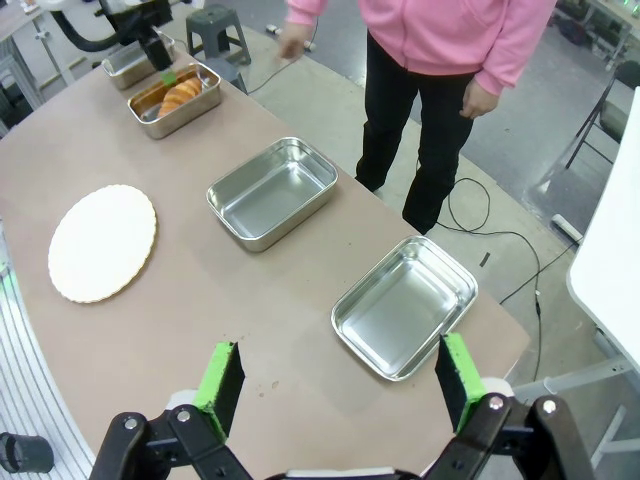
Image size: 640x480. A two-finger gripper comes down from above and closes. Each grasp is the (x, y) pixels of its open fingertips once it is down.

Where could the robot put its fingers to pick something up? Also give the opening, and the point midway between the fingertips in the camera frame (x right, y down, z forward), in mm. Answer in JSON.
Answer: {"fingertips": [[288, 211], [306, 231]], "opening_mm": 45, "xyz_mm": [-35, -39, 544]}

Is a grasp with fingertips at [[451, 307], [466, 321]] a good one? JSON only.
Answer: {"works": true}

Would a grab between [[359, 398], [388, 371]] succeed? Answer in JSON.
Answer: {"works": false, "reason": "off_balance"}

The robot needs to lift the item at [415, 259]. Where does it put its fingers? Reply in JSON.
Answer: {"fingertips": [[374, 254], [401, 275]]}

